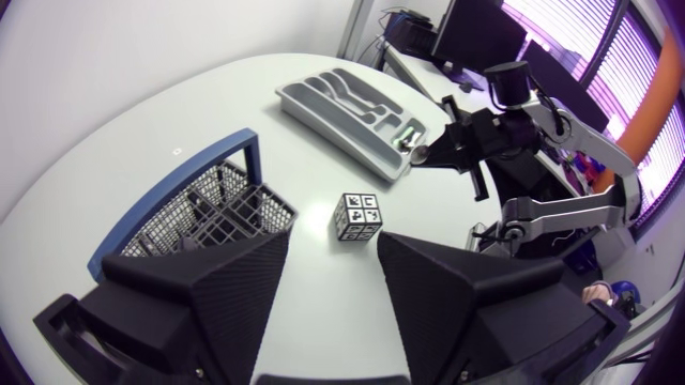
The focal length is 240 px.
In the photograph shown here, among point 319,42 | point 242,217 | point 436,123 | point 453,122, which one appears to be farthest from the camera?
point 319,42

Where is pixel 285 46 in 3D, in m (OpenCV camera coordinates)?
(-0.204, -0.553, 0.931)

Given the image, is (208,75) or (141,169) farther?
(208,75)

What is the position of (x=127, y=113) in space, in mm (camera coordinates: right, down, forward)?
(-547, -162, 463)

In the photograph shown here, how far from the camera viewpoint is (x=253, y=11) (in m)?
0.664

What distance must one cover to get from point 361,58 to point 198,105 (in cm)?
116.7

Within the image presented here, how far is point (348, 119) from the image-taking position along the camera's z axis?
583mm

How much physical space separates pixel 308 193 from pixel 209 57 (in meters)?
0.584

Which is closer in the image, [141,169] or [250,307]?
[250,307]

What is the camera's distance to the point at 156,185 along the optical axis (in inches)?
6.07

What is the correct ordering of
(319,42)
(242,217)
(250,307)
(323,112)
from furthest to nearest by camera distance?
1. (319,42)
2. (323,112)
3. (242,217)
4. (250,307)

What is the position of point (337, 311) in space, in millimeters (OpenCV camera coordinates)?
(8, 209, 328)

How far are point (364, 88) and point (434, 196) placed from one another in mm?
396

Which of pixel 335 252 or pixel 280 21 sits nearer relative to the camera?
pixel 335 252

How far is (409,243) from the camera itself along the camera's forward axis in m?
0.078

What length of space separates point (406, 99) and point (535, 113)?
24.18 inches

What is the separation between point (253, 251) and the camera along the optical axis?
0.070 m

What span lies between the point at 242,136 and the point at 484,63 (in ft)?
4.784

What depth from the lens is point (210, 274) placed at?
47 mm

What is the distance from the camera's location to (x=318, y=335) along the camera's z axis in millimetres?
296

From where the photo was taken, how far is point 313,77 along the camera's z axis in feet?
2.109

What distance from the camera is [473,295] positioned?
1.58 inches

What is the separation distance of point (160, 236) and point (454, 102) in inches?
17.14
